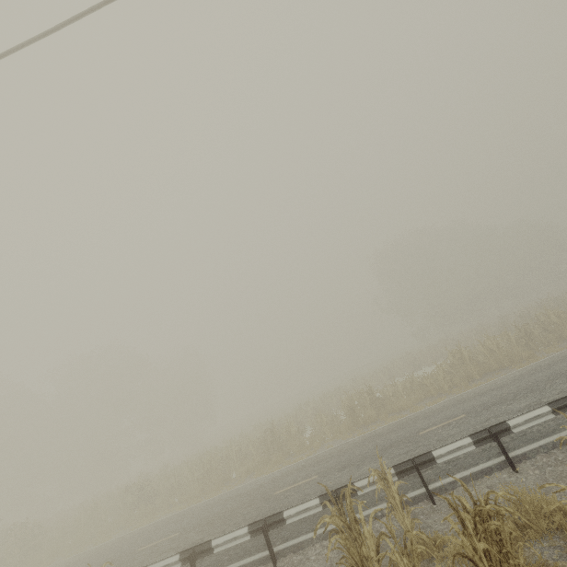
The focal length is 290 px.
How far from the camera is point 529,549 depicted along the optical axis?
4680 mm

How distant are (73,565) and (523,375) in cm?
2148

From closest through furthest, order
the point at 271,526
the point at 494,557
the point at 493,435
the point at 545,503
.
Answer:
the point at 494,557
the point at 545,503
the point at 493,435
the point at 271,526

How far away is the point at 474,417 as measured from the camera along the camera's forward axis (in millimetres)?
10065

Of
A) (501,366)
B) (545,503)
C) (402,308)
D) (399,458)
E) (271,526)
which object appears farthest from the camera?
(402,308)

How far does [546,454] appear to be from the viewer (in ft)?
22.3

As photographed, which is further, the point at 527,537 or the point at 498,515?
the point at 527,537

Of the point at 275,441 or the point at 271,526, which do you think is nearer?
the point at 271,526

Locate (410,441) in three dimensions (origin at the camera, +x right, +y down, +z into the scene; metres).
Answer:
(4.51, 5.59, 10.41)

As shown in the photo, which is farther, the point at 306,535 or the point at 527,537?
the point at 306,535

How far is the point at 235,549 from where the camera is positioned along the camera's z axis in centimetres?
835

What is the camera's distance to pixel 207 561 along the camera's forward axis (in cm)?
842

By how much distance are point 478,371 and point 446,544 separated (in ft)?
43.1

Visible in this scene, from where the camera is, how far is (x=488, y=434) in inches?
280

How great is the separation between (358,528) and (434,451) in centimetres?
374

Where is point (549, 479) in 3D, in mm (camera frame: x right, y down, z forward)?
(5460, 4009, 6021)
